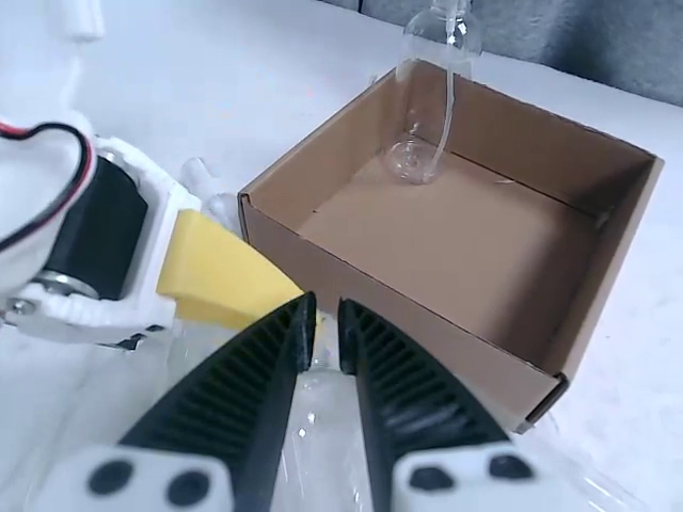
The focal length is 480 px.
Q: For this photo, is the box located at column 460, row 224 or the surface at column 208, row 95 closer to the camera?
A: The box located at column 460, row 224.
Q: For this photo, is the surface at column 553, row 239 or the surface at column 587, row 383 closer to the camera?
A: The surface at column 587, row 383.
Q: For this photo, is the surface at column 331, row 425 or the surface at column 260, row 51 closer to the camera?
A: The surface at column 331, row 425.
